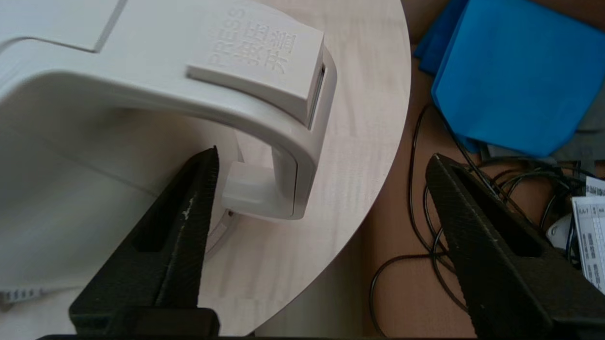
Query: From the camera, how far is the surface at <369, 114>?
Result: 10.6 in
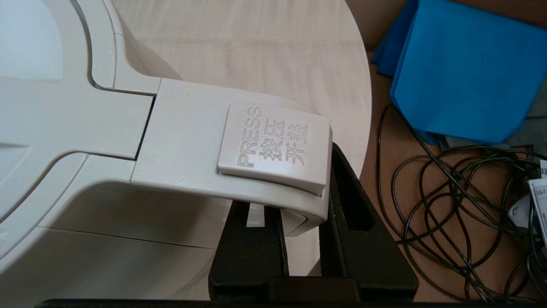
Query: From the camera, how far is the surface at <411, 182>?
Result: 21.7 in
